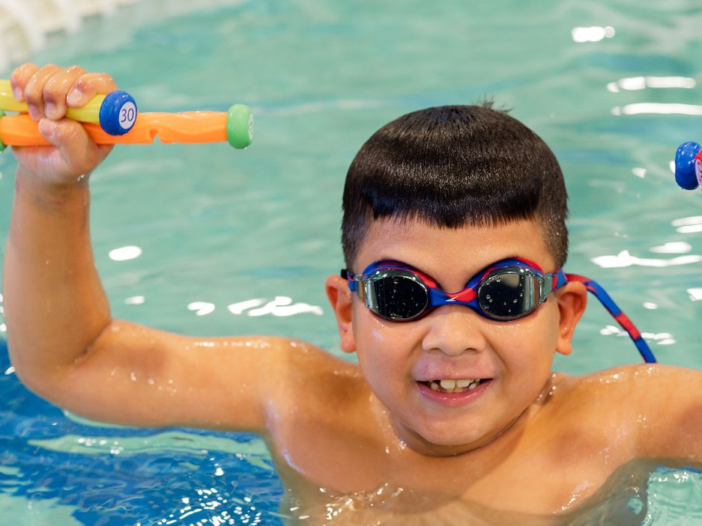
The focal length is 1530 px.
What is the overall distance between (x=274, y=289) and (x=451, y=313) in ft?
4.98

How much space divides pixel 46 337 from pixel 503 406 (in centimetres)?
73

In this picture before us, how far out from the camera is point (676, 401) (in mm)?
2360

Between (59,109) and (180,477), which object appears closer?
(59,109)

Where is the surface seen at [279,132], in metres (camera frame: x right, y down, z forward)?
(-0.21, -0.38, 4.45)

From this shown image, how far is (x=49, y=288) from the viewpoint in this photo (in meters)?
2.38

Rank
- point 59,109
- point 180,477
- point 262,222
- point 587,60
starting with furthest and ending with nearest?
point 587,60
point 262,222
point 180,477
point 59,109

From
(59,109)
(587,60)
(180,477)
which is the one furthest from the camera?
(587,60)

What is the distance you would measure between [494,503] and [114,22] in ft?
11.5

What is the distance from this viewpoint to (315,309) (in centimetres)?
356

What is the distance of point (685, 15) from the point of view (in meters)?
5.12

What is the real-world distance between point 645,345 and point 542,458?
0.26 metres

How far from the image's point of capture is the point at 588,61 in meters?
4.81

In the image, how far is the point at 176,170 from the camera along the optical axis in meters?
4.33

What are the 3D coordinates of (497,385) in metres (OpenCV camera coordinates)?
(0.21, 0.18, 2.23)

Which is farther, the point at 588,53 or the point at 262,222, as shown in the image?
the point at 588,53

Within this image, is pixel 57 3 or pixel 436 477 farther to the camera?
pixel 57 3

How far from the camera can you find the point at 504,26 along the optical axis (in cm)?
513

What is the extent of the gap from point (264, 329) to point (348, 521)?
3.42ft

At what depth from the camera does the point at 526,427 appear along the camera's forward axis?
2.46 meters

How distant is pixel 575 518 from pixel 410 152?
0.67 metres

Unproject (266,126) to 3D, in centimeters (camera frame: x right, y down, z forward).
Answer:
(-25, -40, 450)

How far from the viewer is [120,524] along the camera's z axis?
2871mm
